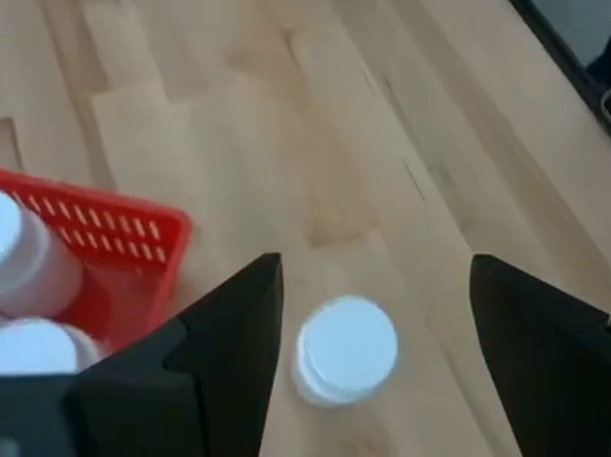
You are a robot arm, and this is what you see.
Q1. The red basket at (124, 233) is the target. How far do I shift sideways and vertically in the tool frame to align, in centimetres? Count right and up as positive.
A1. [-11.0, -4.2]

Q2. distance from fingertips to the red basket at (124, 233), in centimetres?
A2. 16.2

